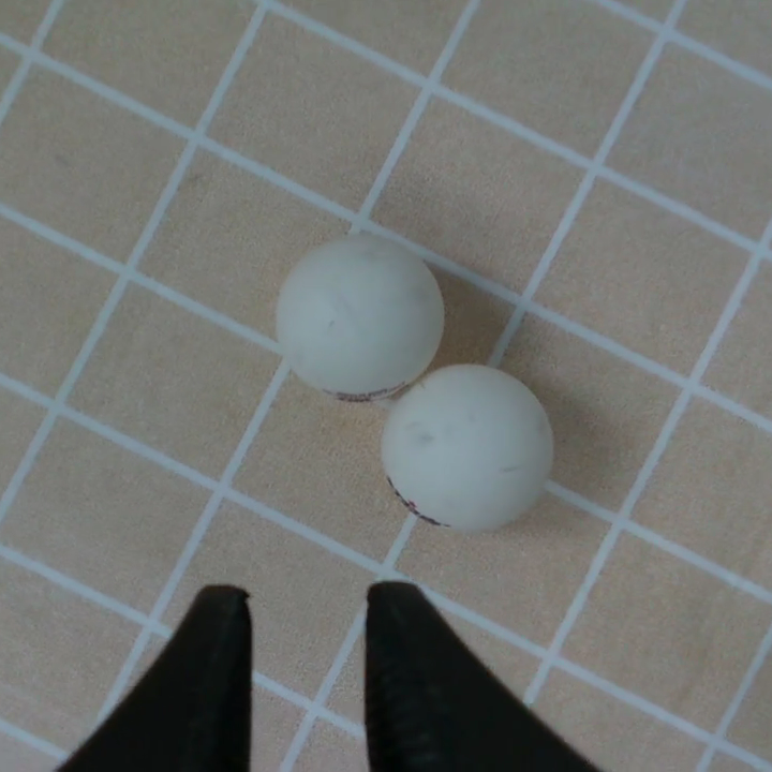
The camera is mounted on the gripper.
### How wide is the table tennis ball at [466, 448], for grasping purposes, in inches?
The table tennis ball at [466, 448]: about 1.5 in.

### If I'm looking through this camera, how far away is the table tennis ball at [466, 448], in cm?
Its depth is about 21.3 cm.

